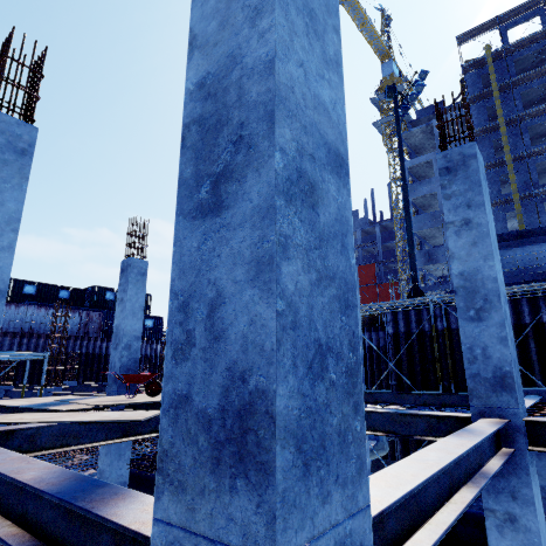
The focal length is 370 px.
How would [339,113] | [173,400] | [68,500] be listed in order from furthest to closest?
[68,500] → [339,113] → [173,400]

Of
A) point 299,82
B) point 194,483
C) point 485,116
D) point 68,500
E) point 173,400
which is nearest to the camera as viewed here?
point 194,483

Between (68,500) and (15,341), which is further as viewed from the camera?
(15,341)

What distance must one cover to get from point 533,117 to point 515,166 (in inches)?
194

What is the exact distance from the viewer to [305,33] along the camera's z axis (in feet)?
5.83

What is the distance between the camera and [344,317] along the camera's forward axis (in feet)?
5.30

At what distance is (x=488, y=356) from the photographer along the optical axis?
16.8 ft

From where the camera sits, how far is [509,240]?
17.0m

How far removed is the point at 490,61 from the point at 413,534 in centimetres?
4581

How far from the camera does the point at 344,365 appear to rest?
5.08ft

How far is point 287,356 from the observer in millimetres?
1271

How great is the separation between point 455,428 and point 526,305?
9620 millimetres

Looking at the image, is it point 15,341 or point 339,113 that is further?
point 15,341

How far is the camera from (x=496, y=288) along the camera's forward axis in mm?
5213

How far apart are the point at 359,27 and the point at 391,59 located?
8.42 meters

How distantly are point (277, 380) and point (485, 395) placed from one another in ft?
16.5

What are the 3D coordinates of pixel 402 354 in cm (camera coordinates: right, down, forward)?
(539, 338, 1530)

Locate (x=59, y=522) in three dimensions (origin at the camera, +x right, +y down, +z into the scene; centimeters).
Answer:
(-132, 154, 242)

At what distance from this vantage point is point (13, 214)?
5216 mm

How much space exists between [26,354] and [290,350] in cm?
1520

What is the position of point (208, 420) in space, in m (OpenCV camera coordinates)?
(-0.23, 0.53, 1.37)

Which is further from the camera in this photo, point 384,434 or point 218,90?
point 384,434

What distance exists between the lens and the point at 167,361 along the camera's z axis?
1.59m
